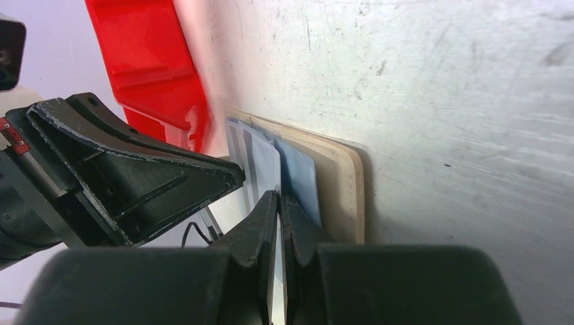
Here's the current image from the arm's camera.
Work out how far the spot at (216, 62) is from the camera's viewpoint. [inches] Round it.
9 in.
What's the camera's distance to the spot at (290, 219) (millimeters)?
103 mm.
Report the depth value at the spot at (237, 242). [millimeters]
82 mm.
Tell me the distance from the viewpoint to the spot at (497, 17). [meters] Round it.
0.05 m.
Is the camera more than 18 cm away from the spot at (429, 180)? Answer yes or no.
No.
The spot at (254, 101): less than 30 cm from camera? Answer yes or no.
Yes.
